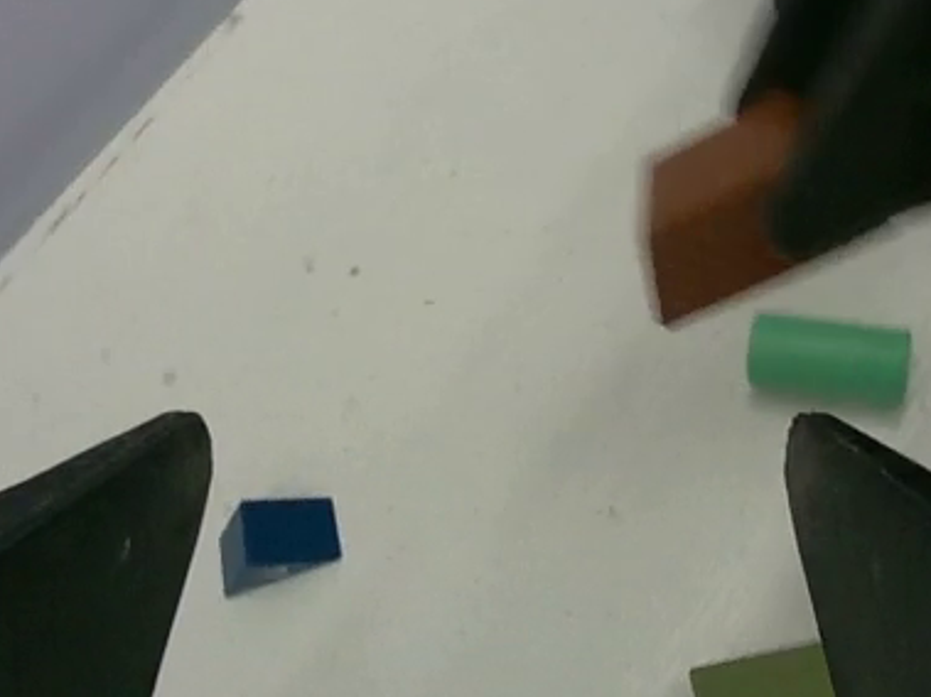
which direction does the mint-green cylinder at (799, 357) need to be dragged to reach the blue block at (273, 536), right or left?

Left

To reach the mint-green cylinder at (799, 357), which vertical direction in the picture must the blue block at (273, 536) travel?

Up

